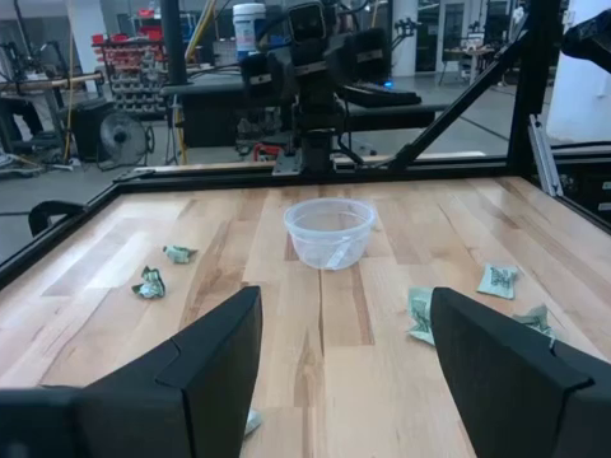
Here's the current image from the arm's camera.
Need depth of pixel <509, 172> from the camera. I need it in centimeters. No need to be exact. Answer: 73 centimeters
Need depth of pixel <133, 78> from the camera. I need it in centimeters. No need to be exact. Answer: 387 centimeters
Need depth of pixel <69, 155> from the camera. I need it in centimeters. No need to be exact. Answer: 366 centimeters
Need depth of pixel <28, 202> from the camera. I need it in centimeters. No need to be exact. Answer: 304 centimeters
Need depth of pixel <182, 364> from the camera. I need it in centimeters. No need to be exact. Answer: 6 centimeters
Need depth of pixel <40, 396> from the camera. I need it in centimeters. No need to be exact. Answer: 4 centimeters
